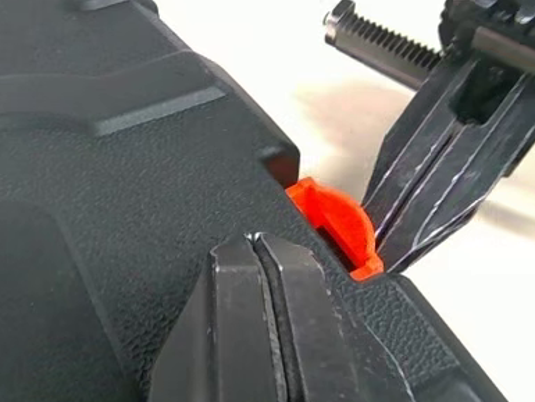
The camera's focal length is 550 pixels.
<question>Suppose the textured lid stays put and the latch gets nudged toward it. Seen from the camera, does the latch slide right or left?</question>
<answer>left</answer>
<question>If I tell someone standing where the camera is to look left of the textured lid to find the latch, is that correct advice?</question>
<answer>no</answer>
